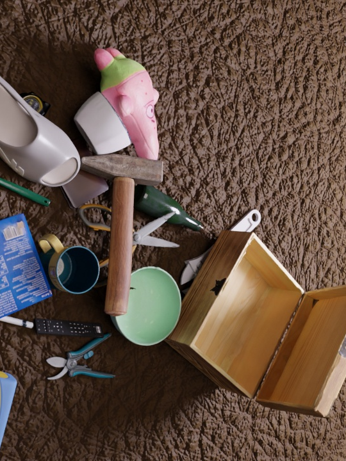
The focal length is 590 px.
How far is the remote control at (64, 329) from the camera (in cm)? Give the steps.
Edge pixels: (34, 325), (102, 331)
Physical size across the line of sight ≈ 12.8 cm
Size in pixels = √((102 - 34)² + (331 - 325)²) = 68 px
Distance from the camera = focal length × physical size / size in pixels = 590 × 12.8 / 68 = 111.1 cm
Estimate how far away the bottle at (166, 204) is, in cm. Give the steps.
Edge pixels: (134, 195), (202, 226)
Physical size across the line of sight ≈ 15.4 cm
Size in pixels = √((202 - 134)² + (226 - 195)²) = 75 px
Distance from the camera = focal length × physical size / size in pixels = 590 × 15.4 / 75 = 121.1 cm
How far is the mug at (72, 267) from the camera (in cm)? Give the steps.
Edge pixels: (41, 263), (99, 263)
Physical size across the line of sight ≈ 10.2 cm
Size in pixels = 99 - 41 = 58 px
Distance from the camera = focal length × physical size / size in pixels = 590 × 10.2 / 58 = 103.8 cm
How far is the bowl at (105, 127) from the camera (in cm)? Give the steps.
Edge pixels: (88, 98), (119, 151)
Physical size across the line of sight ≈ 11.4 cm
Size in pixels = √((119 - 88)² + (151 - 98)²) = 61 px
Distance from the camera = focal length × physical size / size in pixels = 590 × 11.4 / 61 = 110.3 cm
